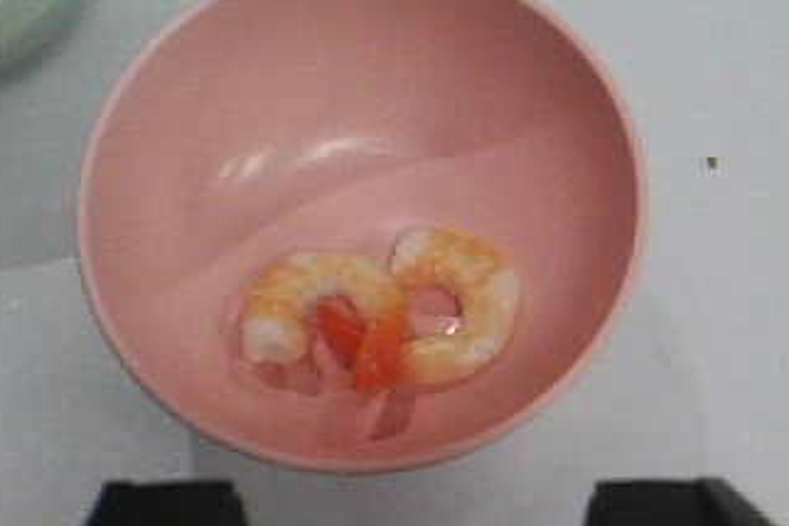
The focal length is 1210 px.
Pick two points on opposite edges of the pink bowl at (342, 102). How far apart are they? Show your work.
Actual size ≈ 13.3 cm
Opposite edges: (79, 212), (645, 212)
Size in pixels = 645 - 79 = 566 px
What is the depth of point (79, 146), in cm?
36.3
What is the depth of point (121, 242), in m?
0.297
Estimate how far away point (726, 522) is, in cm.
10.3
